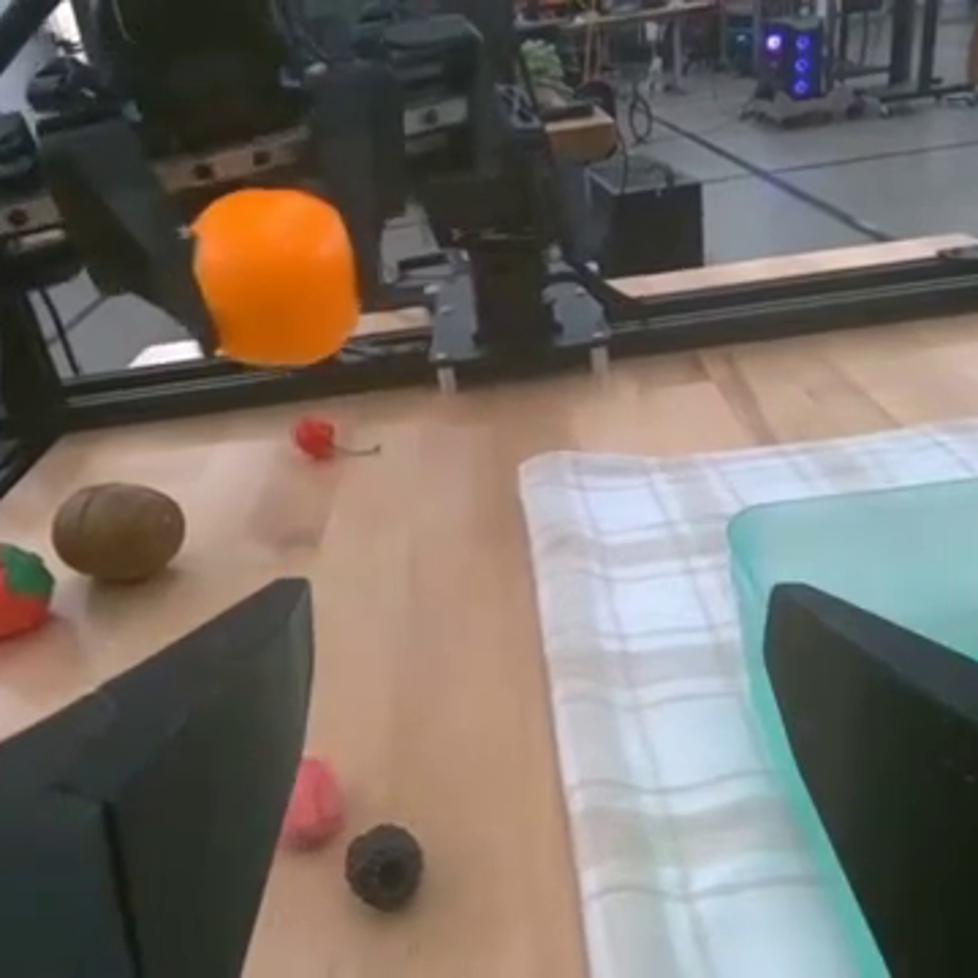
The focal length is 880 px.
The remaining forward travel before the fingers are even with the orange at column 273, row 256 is 16 cm.
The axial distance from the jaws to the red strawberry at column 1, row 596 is 26 cm.
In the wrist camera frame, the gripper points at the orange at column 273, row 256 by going up.
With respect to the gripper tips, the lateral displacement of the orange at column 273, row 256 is 7 cm left.
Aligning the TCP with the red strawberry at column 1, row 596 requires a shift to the left.
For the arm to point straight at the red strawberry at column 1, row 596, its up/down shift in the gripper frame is 14 cm down.
